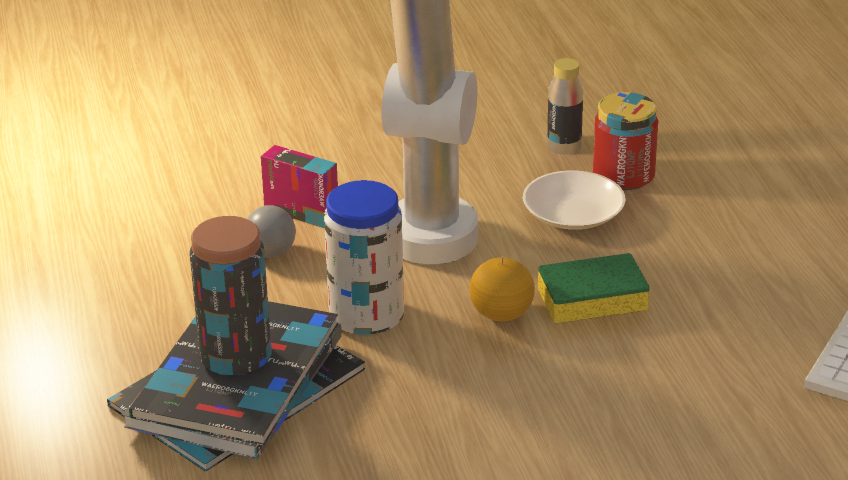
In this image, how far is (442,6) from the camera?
6.491 feet

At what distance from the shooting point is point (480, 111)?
8.034 ft

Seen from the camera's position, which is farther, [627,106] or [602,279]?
[627,106]

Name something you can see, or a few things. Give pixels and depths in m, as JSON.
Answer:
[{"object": "bottle", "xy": [565, 108], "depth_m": 2.321}, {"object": "bowl", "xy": [574, 199], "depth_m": 2.265}]

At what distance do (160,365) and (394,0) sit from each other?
1.456 feet

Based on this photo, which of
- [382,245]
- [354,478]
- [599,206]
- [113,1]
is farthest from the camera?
[113,1]

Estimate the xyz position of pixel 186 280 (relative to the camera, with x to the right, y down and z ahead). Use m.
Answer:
(-0.265, 0.045, 2.145)

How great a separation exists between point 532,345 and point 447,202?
20.8 cm

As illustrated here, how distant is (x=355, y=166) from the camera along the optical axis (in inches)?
92.20

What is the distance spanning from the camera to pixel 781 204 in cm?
225.7

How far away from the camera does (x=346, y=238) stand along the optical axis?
1.981m

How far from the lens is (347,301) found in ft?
6.650

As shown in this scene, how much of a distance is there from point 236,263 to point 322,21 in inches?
34.15

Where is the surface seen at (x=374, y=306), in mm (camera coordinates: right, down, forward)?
(-52, 70, 2027)

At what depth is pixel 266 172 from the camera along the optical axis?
223.1 cm

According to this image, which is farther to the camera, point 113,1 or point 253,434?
point 113,1

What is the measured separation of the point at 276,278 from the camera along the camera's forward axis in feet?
7.040

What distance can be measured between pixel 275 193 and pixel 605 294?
0.426 m
